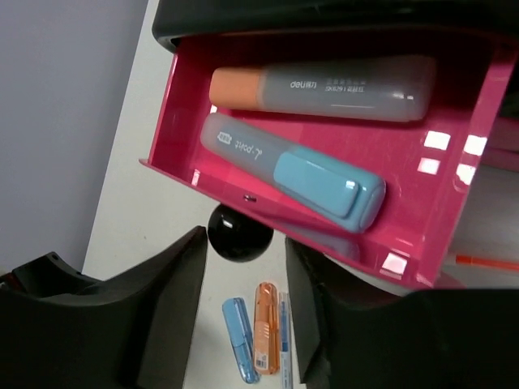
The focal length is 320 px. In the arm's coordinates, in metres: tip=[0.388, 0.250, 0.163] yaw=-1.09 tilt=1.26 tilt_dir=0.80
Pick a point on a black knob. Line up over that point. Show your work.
Black knob: pixel (238, 238)
Going straight down, the gripper lands at: (246, 234)
Gap right in the image ~ 0.006 m (as if seen from straight overhead; perspective puts the point's pixel left of the landing spot)
Gap up in the image ~ -0.003 m
Image right, in the arm's axes = (cos(yaw), sin(yaw)) = (cos(-1.09), sin(-1.09)) = (0.462, -0.887)
Image up, in the arm's axes = (-sin(yaw), cos(yaw)) = (0.887, 0.462)
Move = gap right * image right + gap up * image up = 0.006 * (0.462, -0.887) + (-0.003) * (0.887, 0.462) = (0.000, -0.007) m
Target = tip + move = (0.388, 0.250) + (0.000, -0.007) = (0.388, 0.243) m
Distance to move = sqrt(0.000**2 + (-0.007)**2) = 0.007 m
Lined up to begin with (within 0.02 m)? 0.007 < 0.02, so yes
